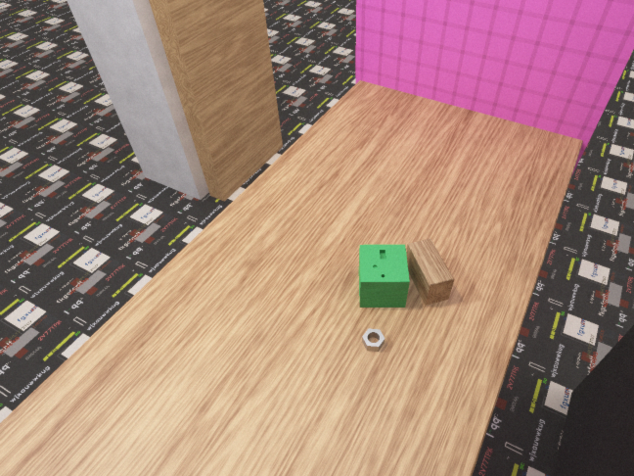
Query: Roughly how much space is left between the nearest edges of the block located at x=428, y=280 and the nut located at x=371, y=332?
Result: 8.2 cm
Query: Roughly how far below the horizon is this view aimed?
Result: 46 degrees
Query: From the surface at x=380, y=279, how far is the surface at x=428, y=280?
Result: 6.7 cm
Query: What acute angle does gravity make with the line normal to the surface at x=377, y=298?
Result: 90 degrees
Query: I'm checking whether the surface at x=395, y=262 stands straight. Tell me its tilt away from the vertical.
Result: 90 degrees
